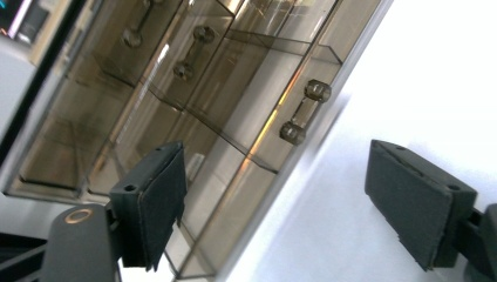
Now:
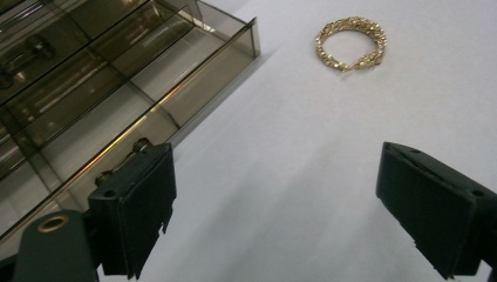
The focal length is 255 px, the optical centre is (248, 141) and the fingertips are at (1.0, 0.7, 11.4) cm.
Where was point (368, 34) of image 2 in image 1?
out of view
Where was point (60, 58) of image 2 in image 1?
[218, 40]
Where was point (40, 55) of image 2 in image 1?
[206, 39]
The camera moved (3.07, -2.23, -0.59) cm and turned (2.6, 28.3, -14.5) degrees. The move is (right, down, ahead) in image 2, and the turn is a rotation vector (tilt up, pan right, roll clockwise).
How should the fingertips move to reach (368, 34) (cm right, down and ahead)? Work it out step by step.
Same point in image 1: out of view, so can't triangulate
Depth by eye ≈ 17.5 cm
Right of the camera = (x - centre x) × depth / focal length = (368 - 248) × 17.5 / 255 = 8.2 cm
Down from the camera = (y - centre y) × depth / focal length = (34 - 141) × 17.5 / 255 = -7.3 cm
Offset = (right, down, depth) - fingertips = (8.2, -7.3, 17.5) - (1.0, 0.7, 11.4) = (7.2, -8.0, 6.1) cm
Between the fingers? no
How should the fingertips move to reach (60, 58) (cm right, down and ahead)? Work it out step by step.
Same point in image 1: (218, 40)
Lens distortion: small
Without the rotation = (218, 40) rotated by (-2.6, -28.3, 14.5) degrees = (106, 14)
Shift in x = 106 - 60 = 46 px
Pixels from centre = 106 - 248 = -142 px
Depth = (focal length × move right - pixels from centre × move ahead) / shift = (255 × 3.07 - (-142) × (-0.59)) / 46 = (782.85 - 83.78) / 46 = 699.07 / 46 = 15.2 cm
Right of the camera ≈ -11.4 cm
Down from the camera ≈ -5.0 cm
Offset = (right, down, depth) - fingertips = (-11.4, -5.0, 15.2) - (1.0, 0.7, 11.4) = (-12.4, -5.7, 3.8) cm
Between the fingers? no
